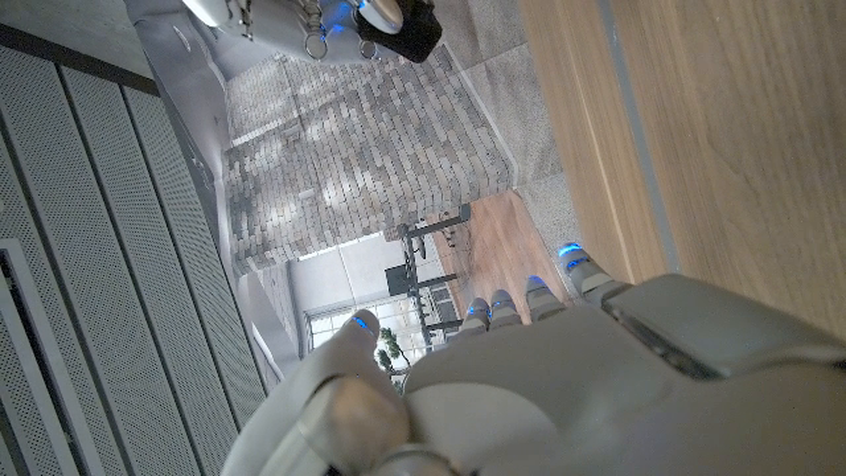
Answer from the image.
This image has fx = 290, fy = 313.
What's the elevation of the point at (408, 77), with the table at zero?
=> The point at (408, 77) is 8.5 inches above the table.
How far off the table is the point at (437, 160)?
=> Relative to the table, the height of the point at (437, 160) is 8.2 inches.
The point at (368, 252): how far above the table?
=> Measured up from the table, the point at (368, 252) is at 16.4 inches.
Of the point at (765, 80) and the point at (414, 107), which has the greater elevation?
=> Of the point at (765, 80) and the point at (414, 107), the point at (414, 107) is higher.
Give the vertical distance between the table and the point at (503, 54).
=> The point at (503, 54) is 1.5 inches above the table.
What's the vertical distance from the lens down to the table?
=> The camera is 5.2 inches above the table.
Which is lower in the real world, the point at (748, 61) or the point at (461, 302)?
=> Of the point at (748, 61) and the point at (461, 302), the point at (748, 61) is lower.
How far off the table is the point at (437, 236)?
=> The point at (437, 236) is 9.9 inches above the table.
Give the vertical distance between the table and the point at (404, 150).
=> Measured up from the table, the point at (404, 150) is at 10.5 inches.
